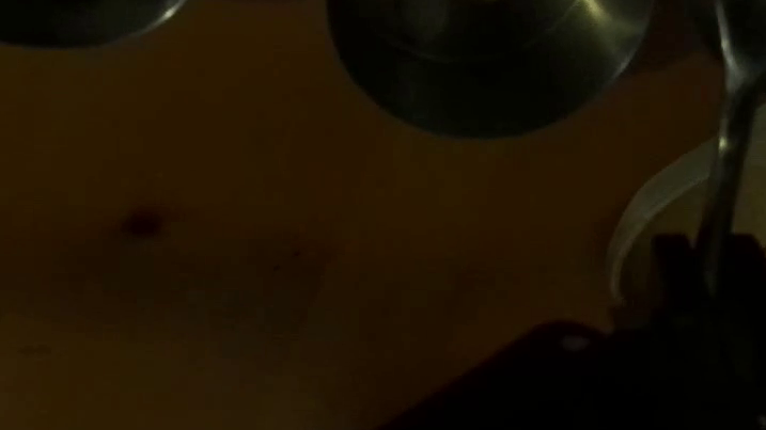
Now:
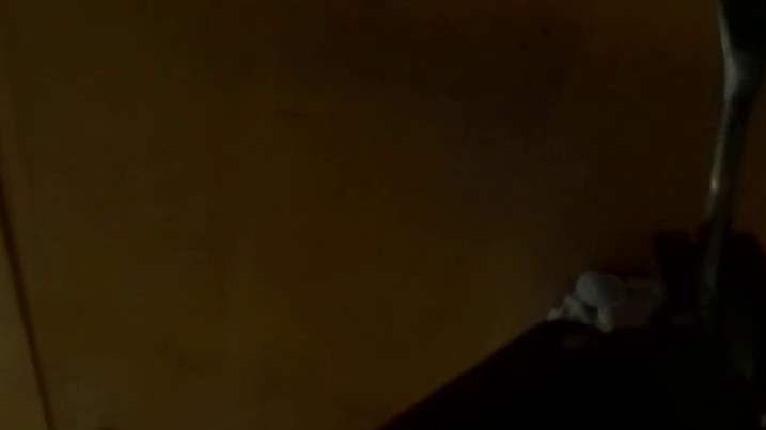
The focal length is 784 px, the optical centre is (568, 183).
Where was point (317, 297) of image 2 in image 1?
out of view
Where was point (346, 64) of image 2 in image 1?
[97, 300]
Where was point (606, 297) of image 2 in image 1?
out of view
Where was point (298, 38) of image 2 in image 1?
[43, 285]
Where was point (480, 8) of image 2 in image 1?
[232, 241]
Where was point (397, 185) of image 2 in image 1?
[155, 396]
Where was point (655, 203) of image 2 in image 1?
[412, 373]
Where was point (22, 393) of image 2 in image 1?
out of view
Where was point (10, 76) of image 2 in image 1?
out of view
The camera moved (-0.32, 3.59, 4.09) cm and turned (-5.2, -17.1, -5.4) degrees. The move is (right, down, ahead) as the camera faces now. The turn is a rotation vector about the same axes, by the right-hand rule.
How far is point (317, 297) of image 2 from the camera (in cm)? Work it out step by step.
Match in image 1: out of view, so can't triangulate
Depth ≈ 29.7 cm
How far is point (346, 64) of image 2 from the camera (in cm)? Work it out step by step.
Match in image 1: (97, 300)
Lens distortion: small
Without the rotation = (97, 300) rotated by (5.2, 17.1, 5.4) degrees = (371, 189)
Disparity in y = 189 − 64 = 125 px
Pixels from centre = 189 − 183 = 6 px
Depth = (focal length × move down − pixels from centre × move ahead) ÷ disparity = (784 × 3.59 − 6 × 4.09) ÷ 125 = (2814.56 − 24.54) ÷ 125 = 2790.02 ÷ 125 = 22.3 cm
